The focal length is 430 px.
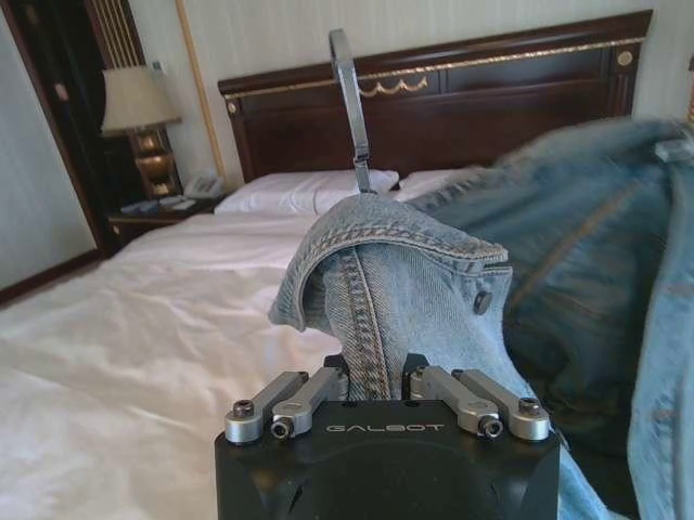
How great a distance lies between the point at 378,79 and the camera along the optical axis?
6.422ft

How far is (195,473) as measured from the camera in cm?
63.7

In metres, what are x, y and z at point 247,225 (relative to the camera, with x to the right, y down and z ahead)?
(-0.369, -0.148, 1.571)

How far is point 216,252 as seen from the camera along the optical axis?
1440mm

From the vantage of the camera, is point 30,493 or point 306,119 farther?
point 306,119

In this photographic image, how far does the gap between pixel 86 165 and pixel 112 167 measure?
18.1 centimetres

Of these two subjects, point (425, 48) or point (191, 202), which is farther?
point (191, 202)

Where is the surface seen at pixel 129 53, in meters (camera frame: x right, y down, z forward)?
(-1.305, -1.271, 2.531)

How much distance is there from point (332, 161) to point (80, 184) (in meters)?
2.194

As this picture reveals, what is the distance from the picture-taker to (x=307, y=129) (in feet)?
7.307

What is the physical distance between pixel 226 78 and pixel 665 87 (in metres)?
2.036

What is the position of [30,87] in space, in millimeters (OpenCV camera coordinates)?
(-2252, -1273, 3013)

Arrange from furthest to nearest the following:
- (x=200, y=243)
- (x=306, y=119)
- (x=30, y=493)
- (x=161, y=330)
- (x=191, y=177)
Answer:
(x=191, y=177)
(x=306, y=119)
(x=200, y=243)
(x=161, y=330)
(x=30, y=493)

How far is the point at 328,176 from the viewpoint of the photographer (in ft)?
6.966

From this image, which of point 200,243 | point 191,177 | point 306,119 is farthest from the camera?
point 191,177

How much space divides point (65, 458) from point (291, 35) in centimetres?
202.2

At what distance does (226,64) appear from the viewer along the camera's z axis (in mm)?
2309

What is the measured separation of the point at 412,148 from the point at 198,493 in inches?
69.84

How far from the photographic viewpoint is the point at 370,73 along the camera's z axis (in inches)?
77.08

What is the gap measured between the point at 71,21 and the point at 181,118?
1306mm

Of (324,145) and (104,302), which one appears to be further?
(324,145)

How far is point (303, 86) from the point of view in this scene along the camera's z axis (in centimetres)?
212.9

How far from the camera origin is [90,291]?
138.9cm
